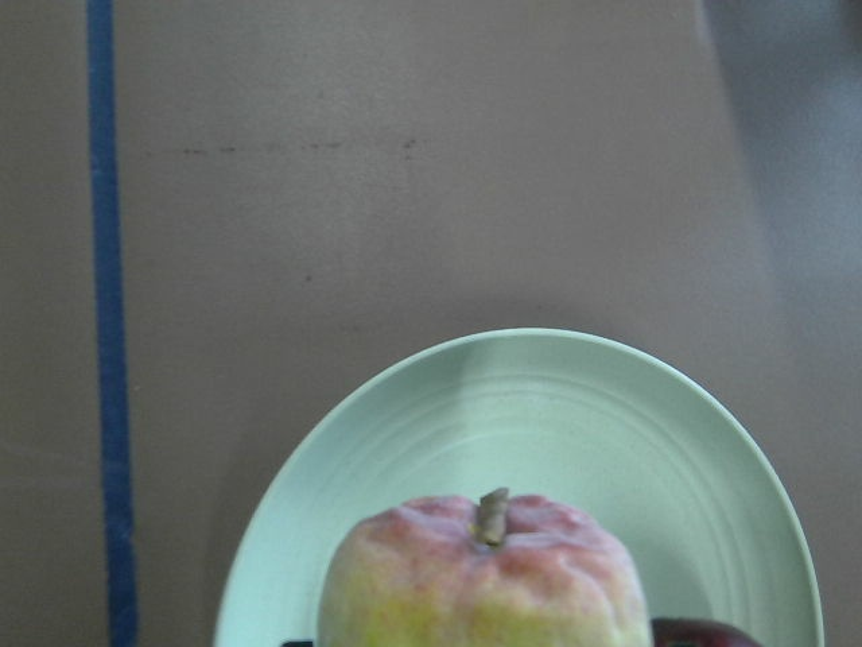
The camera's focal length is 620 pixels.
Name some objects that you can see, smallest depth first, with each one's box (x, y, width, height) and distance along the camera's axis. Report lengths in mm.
1. blue tape strip: [86, 0, 51, 647], 241 mm
2. light green plate: [216, 329, 607, 318], 261 mm

